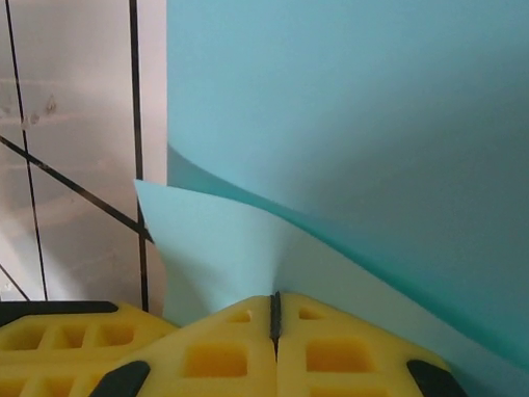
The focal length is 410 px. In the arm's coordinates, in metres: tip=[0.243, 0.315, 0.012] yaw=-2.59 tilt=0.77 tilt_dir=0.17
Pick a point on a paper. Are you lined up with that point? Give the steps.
Paper: at (228, 250)
Where the gripper would land if lowered vertically: (286, 312)
Gap right in the image ≈ -0.018 m
Gap up in the image ≈ 0.011 m
Image right, in the arm's axes = (cos(yaw), sin(yaw)) = (cos(-2.59), sin(-2.59)) = (-0.852, -0.524)
Image up, in the arm's axes = (-sin(yaw), cos(yaw)) = (0.524, -0.852)
Move = gap right · image right + gap up · image up = -0.018 · (-0.852, -0.524) + 0.011 · (0.524, -0.852) = (0.021, 0.000) m
Target = tip + move = (0.243, 0.315) + (0.021, 0.000) = (0.264, 0.315) m
Distance to move = √(0.021² + 0.000²) = 0.021 m
Lined up (within 0.02 m)? 0.021 ≥ 0.02, so no
